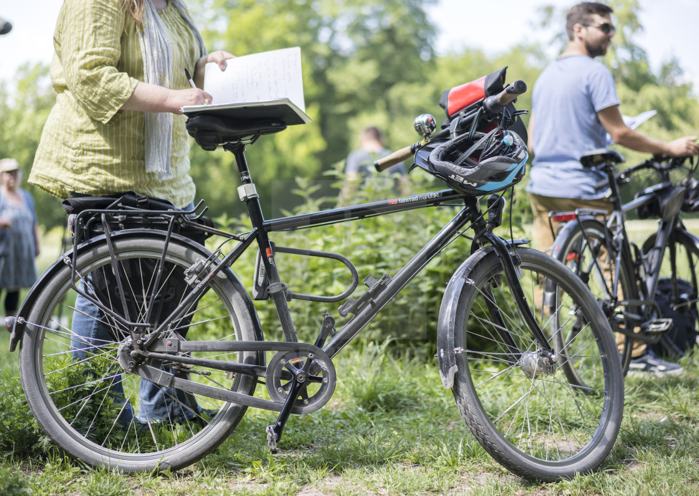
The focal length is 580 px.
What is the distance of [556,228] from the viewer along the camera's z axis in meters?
3.53

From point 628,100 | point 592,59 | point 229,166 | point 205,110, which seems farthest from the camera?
point 229,166

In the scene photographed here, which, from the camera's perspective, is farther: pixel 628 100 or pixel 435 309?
pixel 628 100

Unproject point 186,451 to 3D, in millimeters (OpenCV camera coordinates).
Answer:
(-636, 796, 2250)

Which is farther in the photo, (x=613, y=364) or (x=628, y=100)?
(x=628, y=100)

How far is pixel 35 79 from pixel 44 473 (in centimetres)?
2052

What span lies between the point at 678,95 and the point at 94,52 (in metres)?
15.5

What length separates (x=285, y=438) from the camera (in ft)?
8.59

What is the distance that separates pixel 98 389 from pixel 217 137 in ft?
3.86

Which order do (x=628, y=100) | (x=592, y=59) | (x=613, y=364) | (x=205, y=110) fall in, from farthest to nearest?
(x=628, y=100), (x=592, y=59), (x=613, y=364), (x=205, y=110)

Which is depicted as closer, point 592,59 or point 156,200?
point 156,200

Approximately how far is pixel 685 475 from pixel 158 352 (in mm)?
2084

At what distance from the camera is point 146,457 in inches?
88.6

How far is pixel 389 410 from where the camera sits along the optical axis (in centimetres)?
308

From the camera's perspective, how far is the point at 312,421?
286 centimetres

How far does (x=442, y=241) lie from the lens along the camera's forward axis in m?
2.35

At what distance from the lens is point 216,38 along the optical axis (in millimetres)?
24109

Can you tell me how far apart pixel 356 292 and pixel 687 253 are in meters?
2.20

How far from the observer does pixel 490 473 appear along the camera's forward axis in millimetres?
2314

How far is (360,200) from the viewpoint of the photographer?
411 centimetres

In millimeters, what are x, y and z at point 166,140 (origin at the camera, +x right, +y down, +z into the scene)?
(-760, -447, 2395)

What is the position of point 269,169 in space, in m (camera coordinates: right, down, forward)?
(-3.41, -3.34, 24.44)

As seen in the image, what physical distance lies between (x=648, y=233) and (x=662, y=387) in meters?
1.03
